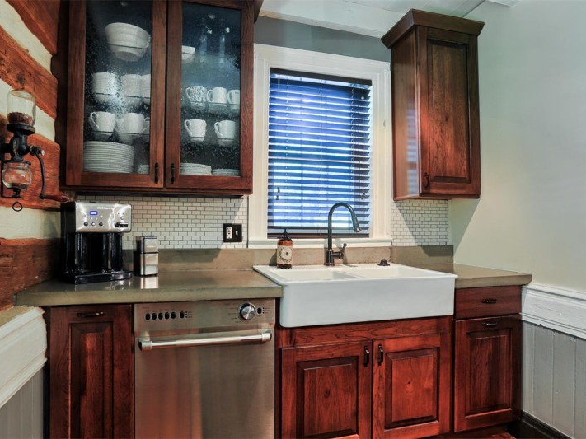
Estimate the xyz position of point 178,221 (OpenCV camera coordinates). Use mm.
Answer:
(-669, 14, 2190)

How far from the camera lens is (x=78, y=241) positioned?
1.73 metres

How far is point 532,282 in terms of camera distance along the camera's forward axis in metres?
2.07

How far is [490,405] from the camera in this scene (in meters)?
2.02

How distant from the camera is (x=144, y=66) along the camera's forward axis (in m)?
1.89

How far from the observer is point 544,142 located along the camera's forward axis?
2011 millimetres

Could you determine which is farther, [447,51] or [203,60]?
[447,51]

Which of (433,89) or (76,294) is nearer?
(76,294)

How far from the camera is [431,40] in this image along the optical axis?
234cm

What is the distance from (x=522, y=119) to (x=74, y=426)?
2706 millimetres

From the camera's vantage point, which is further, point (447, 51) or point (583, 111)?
point (447, 51)

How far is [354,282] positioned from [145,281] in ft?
3.25

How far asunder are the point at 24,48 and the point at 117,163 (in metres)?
0.58

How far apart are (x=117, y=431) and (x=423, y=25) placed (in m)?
2.70

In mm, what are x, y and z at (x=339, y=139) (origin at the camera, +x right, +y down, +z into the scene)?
(326, -553, 2570)

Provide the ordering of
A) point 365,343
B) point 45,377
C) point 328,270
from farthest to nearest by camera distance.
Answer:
point 328,270, point 365,343, point 45,377

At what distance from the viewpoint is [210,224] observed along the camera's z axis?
224 cm

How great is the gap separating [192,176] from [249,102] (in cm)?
50

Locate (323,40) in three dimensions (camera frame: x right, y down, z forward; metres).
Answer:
(0.20, -1.19, 2.48)

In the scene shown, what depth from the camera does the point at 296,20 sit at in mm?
2402

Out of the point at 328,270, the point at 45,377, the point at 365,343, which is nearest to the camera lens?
the point at 45,377

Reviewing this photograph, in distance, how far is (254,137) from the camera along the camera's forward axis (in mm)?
2353

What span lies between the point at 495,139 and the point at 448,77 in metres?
0.50
